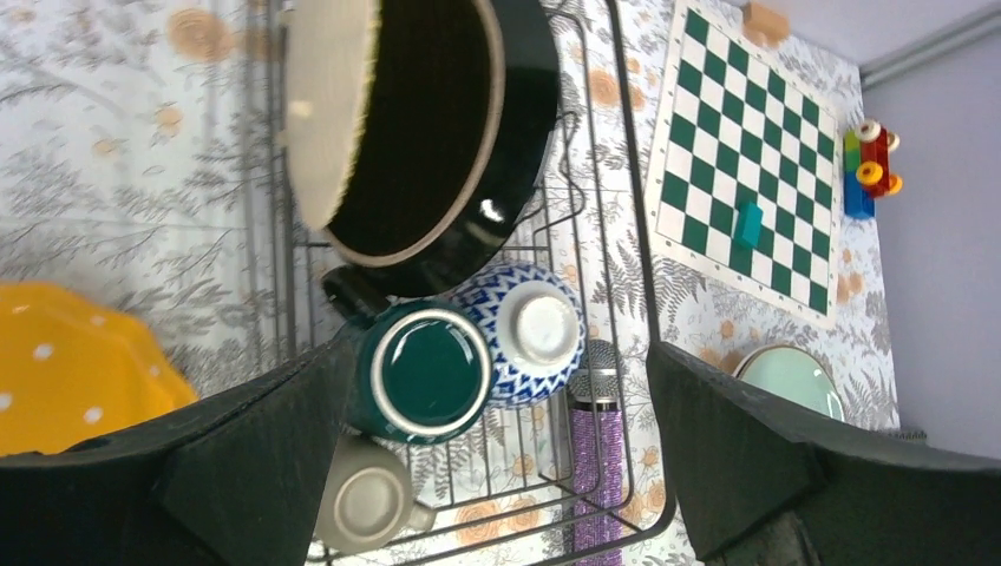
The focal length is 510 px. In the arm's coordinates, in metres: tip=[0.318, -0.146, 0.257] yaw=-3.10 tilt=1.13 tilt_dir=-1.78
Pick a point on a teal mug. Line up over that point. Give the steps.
Teal mug: at (411, 342)
Spot straight below the gripper: (377, 367)
Error right in the picture ~ 0.019 m
Error up in the picture ~ 0.014 m
Picture right, in the arm's axes = (cos(yaw), sin(yaw)) = (cos(-3.10), sin(-3.10)) = (-0.999, -0.042)
Picture up, in the arm's axes = (-sin(yaw), cos(yaw)) = (0.042, -0.999)
Move = error right * picture right + error up * picture up = 0.019 * (-0.999, -0.042) + 0.014 * (0.042, -0.999) = (-0.018, -0.015) m
Target = tip + move = (0.318, -0.146) + (-0.018, -0.015) = (0.300, -0.161) m
Distance to move = sqrt((-0.018)**2 + (-0.015)**2) = 0.023 m
Already lined up (within 0.02 m)? 0.023 >= 0.02, so no
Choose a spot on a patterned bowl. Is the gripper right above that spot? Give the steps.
Patterned bowl: at (516, 300)
Spot straight below the gripper: (377, 367)
Error right in the picture ~ 0.105 m
Error up in the picture ~ 0.051 m
Picture right, in the arm's axes = (cos(yaw), sin(yaw)) = (cos(-3.10), sin(-3.10)) = (-0.999, -0.042)
Picture up, in the arm's axes = (-sin(yaw), cos(yaw)) = (0.042, -0.999)
Move = error right * picture right + error up * picture up = 0.105 * (-0.999, -0.042) + 0.051 * (0.042, -0.999) = (-0.103, -0.055) m
Target = tip + move = (0.318, -0.146) + (-0.103, -0.055) = (0.215, -0.201) m
Distance to move = sqrt((-0.103)**2 + (-0.055)**2) = 0.117 m
Lined up (within 0.02 m)? 0.117 >= 0.02, so no
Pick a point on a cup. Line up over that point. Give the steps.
Cup: at (370, 507)
Spot straight below the gripper: (377, 367)
Error right in the picture ~ 0.009 m
Error up in the picture ~ -0.077 m
Picture right, in the arm's axes = (cos(yaw), sin(yaw)) = (cos(-3.10), sin(-3.10)) = (-0.999, -0.042)
Picture up, in the arm's axes = (-sin(yaw), cos(yaw)) = (0.042, -0.999)
Move = error right * picture right + error up * picture up = 0.009 * (-0.999, -0.042) + (-0.077) * (0.042, -0.999) = (-0.012, 0.077) m
Target = tip + move = (0.318, -0.146) + (-0.012, 0.077) = (0.306, -0.069) m
Distance to move = sqrt((-0.012)**2 + 0.077**2) = 0.078 m
Already lined up (within 0.02 m)? 0.078 >= 0.02, so no
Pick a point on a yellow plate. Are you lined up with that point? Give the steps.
Yellow plate: at (92, 382)
Spot straight below the gripper: (377, 367)
Error right in the picture ~ -0.139 m
Error up in the picture ~ -0.009 m
Picture right, in the arm's axes = (cos(yaw), sin(yaw)) = (cos(-3.10), sin(-3.10)) = (-0.999, -0.042)
Picture up, in the arm's axes = (-sin(yaw), cos(yaw)) = (0.042, -0.999)
Move = error right * picture right + error up * picture up = -0.139 * (-0.999, -0.042) + (-0.009) * (0.042, -0.999) = (0.138, 0.015) m
Target = tip + move = (0.318, -0.146) + (0.138, 0.015) = (0.456, -0.131) m
Distance to move = sqrt(0.138**2 + 0.015**2) = 0.139 m
Lined up (within 0.02 m)? 0.139 >= 0.02, so no
